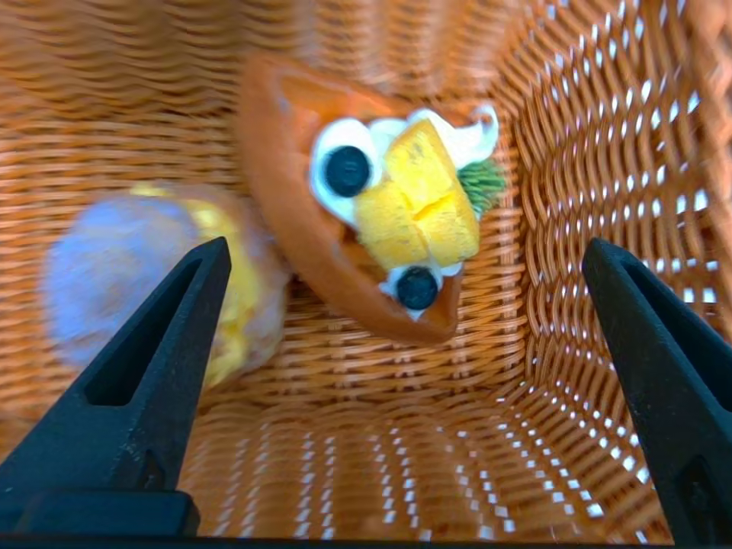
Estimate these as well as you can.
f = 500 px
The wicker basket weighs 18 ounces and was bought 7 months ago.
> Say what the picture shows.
A dark two-fingered gripper reaches into a woven wicker basket holding two toy-like food items, one of them topped with yellow chunks, white pieces and black round pieces.
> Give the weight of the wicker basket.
The wicker basket weighs 18 ounces.
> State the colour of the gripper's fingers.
The gripper's fingers are black.
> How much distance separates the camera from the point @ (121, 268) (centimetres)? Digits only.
14.0
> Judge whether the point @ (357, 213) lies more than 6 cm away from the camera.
Yep.
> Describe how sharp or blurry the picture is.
The picture is soft overall, with noticeable blur on the left side and around the edges.
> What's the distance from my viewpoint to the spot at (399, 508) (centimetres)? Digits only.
14.4
